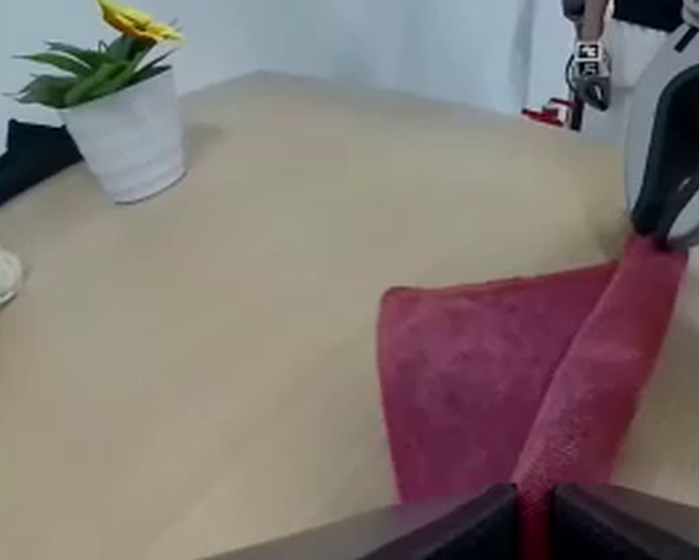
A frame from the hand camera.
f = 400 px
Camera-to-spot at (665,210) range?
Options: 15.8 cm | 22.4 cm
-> 15.8 cm
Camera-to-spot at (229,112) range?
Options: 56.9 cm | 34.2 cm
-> 56.9 cm
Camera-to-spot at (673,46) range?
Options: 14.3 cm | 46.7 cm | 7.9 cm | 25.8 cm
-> 14.3 cm
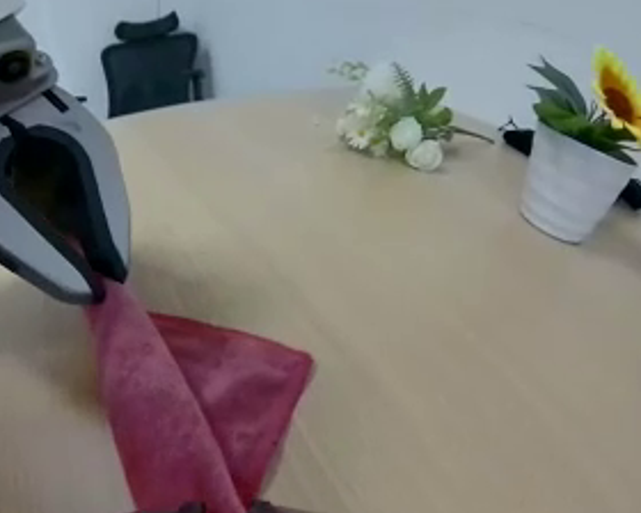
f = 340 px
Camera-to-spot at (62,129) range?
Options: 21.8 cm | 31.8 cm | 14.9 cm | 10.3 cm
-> 14.9 cm
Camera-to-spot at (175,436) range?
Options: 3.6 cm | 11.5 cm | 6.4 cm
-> 11.5 cm
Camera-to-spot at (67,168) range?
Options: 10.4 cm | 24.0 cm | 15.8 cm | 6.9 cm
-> 15.8 cm
